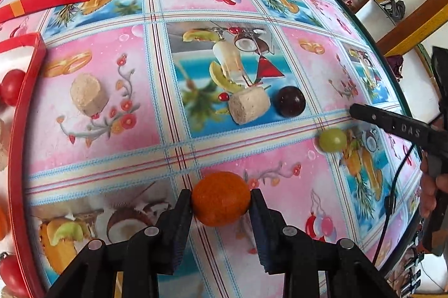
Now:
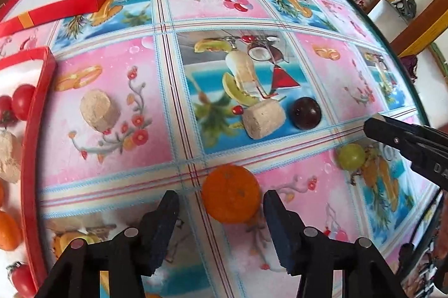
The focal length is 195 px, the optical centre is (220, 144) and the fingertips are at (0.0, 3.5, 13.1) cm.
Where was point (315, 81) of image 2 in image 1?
[299, 72]
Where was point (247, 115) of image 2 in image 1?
[233, 101]
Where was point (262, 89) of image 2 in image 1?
[247, 78]
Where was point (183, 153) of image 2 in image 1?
[170, 137]
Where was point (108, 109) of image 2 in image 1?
[98, 93]
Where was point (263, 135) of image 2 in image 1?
[249, 120]
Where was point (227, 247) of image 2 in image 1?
[214, 231]
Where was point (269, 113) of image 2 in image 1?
[254, 98]
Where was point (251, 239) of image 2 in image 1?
[238, 222]
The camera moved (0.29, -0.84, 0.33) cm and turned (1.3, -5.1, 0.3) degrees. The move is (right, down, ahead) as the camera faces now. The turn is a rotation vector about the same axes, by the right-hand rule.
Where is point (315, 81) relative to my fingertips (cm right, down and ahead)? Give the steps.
In image 1: (299, 72)
Lens distortion: too large to triangulate
Depth ≈ 18.7 cm
Right of the camera ≈ 10.3 cm
Down from the camera ≈ -6.9 cm
From the fingertips = (right, down, depth) − fingertips = (10.3, -6.9, 18.7) − (0.0, 3.5, 13.1) = (10.3, -10.4, 5.6) cm
Between the fingers? no
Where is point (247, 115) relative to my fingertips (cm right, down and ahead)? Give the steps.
In image 1: (233, 101)
Lens distortion: too large to triangulate
Depth ≈ 13.8 cm
Right of the camera = (x − centre x) × depth / focal length = (247 − 220) × 13.8 / 195 = 1.9 cm
Down from the camera = (y − centre y) × depth / focal length = (115 − 144) × 13.8 / 195 = -2.1 cm
From the fingertips = (right, down, depth) − fingertips = (1.9, -2.1, 13.8) − (0.0, 3.5, 13.1) = (1.9, -5.6, 0.7) cm
Between the fingers? no
